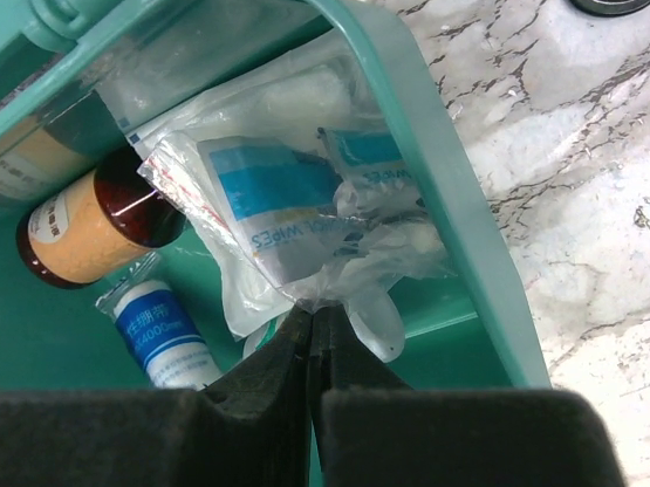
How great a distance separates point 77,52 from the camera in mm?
74

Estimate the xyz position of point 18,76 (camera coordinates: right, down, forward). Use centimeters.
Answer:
(-5.9, -3.2, 9.0)

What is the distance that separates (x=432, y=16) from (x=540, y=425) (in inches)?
6.72

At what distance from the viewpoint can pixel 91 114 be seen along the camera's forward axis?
0.17 m

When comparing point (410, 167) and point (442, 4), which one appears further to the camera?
point (442, 4)

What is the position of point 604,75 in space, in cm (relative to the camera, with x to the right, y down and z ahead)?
(10.2, -6.1, 16.4)

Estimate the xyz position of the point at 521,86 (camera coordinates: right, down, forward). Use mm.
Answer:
(75, -60, 173)

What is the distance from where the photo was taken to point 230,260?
0.17m

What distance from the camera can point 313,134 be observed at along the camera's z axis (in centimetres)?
16.4

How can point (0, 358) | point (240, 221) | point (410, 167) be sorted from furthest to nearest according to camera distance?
point (0, 358) > point (240, 221) > point (410, 167)

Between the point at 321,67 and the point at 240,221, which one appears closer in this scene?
the point at 240,221

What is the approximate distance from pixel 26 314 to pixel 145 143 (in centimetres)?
11.6

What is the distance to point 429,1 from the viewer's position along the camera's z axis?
0.553ft

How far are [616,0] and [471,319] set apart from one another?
13.9 centimetres

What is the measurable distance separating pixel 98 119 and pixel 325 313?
0.377 feet

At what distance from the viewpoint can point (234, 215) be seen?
0.13 m

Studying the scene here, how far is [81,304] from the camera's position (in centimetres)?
24.5

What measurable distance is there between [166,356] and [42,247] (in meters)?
0.07

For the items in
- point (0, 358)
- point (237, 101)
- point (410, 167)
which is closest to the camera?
point (410, 167)

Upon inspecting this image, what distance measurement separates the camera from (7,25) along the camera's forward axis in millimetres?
82

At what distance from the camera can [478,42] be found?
0.558 ft

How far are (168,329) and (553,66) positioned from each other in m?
0.20

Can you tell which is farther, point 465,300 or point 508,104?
point 465,300
